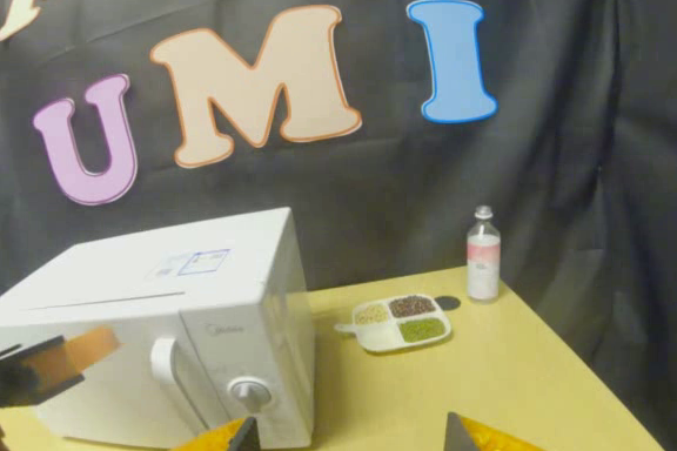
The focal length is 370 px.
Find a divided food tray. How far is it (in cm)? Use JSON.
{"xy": [402, 321], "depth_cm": 64.5}
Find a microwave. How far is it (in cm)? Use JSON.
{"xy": [193, 285], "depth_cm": 33.9}
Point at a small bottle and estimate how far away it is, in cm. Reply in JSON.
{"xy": [481, 236], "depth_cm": 61.8}
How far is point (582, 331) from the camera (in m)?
0.833
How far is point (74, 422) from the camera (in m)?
0.383
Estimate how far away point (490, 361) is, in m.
0.518
